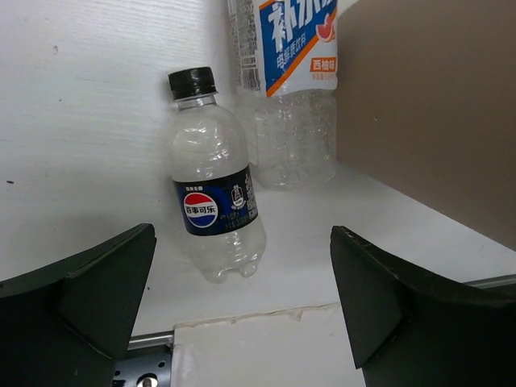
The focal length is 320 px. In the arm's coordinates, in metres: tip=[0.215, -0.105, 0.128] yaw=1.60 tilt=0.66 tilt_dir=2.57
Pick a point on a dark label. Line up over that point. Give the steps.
Dark label: at (218, 205)
Where the gripper would land: (201, 186)
Gap right in the picture ≈ 0.010 m
Gap up in the picture ≈ -0.014 m
Picture right, in the arm's axes = (cos(yaw), sin(yaw)) = (cos(1.60), sin(1.60)) = (-0.029, 1.000)
Picture up, in the arm's axes = (-sin(yaw), cos(yaw)) = (-1.000, -0.029)
Move = gap right · picture right + gap up · picture up = 0.010 · (-0.029, 1.000) + (-0.014) · (-1.000, -0.029) = (0.014, 0.010) m
New position = tip + move = (0.215, -0.105) + (0.014, 0.010) = (0.229, -0.095) m
Length of the move = √(0.014² + 0.010²) = 0.017 m
Lined up before moving (within 0.02 m)? 0.017 < 0.02, so yes
